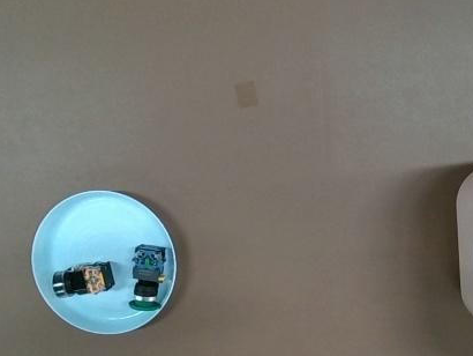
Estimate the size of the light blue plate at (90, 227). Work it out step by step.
True size ≈ 18.5 cm
Edges: (31, 262), (175, 262)
Size in pixels = 175 - 31 = 144 px
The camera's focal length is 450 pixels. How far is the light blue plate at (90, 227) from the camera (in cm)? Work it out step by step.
Distance = focal length × true size / size in pixels = 450 × 18.5 / 144 = 57.8 cm
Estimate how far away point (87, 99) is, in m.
0.549
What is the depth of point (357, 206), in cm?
55.2
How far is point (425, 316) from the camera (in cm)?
56.7
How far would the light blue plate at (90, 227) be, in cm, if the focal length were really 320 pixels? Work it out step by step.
Distance = focal length × true size / size in pixels = 320 × 18.5 / 144 = 41.1 cm
